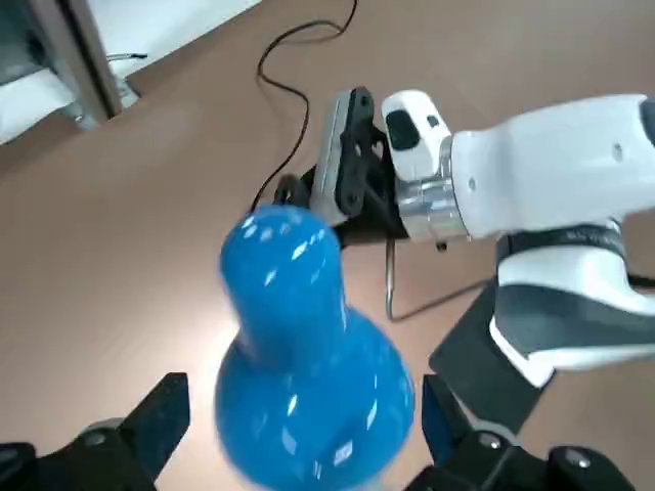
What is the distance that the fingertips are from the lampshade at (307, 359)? 0.011 m.
